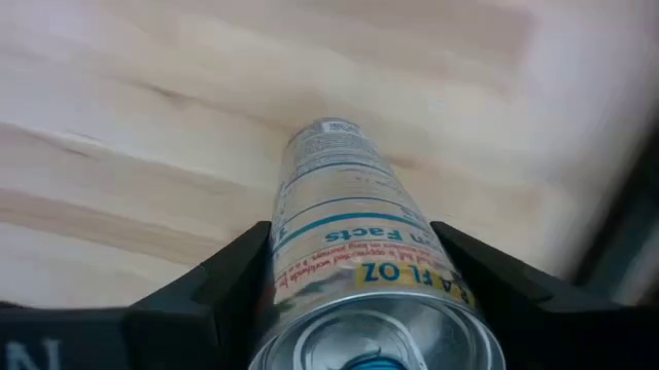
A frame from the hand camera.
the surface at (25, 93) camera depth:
20.1 cm
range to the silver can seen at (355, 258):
6.5 cm
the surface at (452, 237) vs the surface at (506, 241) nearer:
the surface at (452, 237)
